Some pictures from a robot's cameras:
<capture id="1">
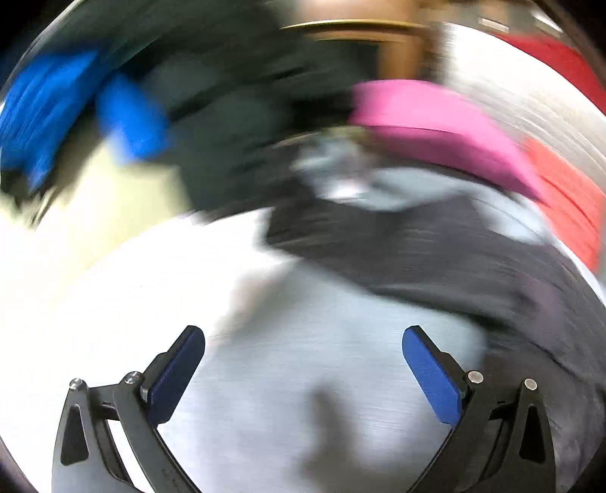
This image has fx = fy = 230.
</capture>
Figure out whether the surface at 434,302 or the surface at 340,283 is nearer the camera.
surface at 434,302
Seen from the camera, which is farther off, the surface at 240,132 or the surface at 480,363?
surface at 240,132
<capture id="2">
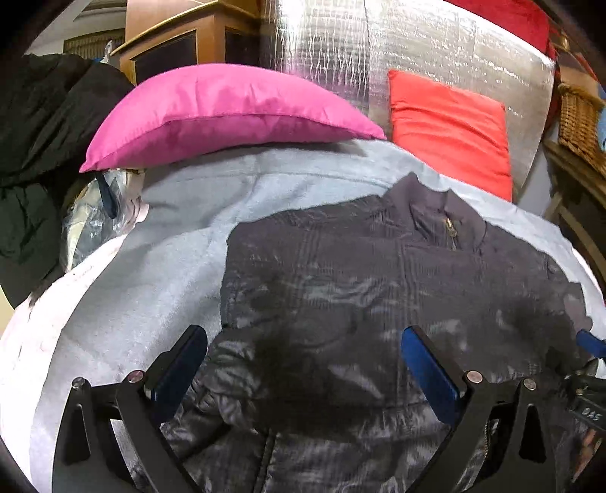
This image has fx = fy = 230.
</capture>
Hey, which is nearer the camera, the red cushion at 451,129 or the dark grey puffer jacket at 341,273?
dark grey puffer jacket
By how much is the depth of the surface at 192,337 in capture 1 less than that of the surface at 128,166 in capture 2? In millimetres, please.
116
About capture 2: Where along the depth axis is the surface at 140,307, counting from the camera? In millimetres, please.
188
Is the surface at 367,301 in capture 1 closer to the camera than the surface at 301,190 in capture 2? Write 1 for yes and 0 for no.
1
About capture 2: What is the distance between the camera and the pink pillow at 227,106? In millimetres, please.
202
